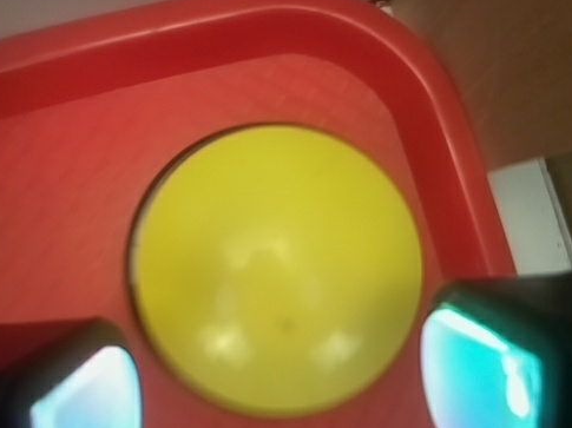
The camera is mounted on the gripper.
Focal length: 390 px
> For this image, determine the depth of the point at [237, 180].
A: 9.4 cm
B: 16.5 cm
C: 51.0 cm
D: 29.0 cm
A
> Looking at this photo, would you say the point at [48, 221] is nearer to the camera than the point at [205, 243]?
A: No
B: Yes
A
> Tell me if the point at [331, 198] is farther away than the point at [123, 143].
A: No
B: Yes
A
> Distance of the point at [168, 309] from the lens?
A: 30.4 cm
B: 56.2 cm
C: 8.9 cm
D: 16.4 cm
C
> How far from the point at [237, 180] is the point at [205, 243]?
1.7 cm
